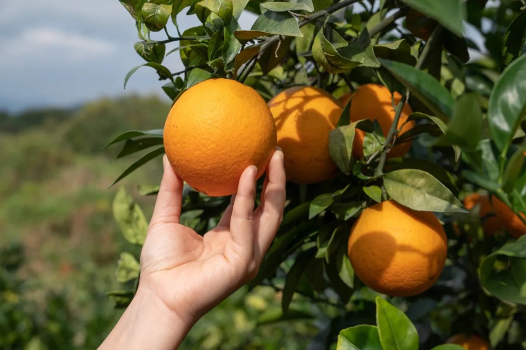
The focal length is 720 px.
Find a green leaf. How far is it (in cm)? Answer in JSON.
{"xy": [420, 192], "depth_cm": 55.3}
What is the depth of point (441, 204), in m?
0.535
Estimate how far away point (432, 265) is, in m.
0.572
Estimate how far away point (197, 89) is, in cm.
53.6
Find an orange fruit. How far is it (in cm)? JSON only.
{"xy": [218, 135], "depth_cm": 52.6}
